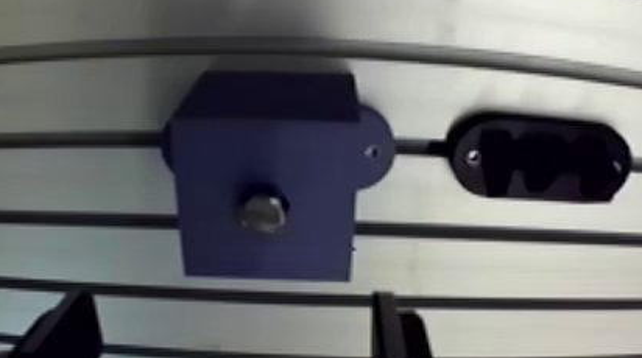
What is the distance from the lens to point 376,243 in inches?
13.13

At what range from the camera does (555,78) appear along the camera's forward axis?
0.289 m

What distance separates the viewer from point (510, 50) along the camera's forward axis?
0.930ft

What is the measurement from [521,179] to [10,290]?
0.319 meters

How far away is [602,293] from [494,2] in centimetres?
19.9

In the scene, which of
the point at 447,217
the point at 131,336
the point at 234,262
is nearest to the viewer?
the point at 234,262

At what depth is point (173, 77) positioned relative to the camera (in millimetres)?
293

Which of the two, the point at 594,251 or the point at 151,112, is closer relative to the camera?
the point at 151,112

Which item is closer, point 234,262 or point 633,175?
point 234,262

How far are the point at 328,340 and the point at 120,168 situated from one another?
16.4 centimetres

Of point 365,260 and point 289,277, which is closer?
point 289,277

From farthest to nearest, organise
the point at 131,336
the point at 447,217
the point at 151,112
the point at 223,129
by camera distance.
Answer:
the point at 131,336
the point at 447,217
the point at 151,112
the point at 223,129

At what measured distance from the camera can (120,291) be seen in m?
0.355

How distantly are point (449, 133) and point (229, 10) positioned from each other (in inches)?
4.98

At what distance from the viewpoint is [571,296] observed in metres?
0.348

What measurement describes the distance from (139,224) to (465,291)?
19.6cm

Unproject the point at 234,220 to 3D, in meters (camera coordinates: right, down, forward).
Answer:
(-0.036, 0.017, 0.247)

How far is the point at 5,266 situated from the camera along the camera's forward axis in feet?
1.129

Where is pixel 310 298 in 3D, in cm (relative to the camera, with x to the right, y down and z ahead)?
(-0.6, 7.1, 35.4)

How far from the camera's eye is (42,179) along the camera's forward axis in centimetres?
31.8

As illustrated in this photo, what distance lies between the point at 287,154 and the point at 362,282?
135mm

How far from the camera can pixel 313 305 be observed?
0.353 m

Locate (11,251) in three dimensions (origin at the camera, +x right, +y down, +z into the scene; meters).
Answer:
(-0.196, 0.042, 0.339)
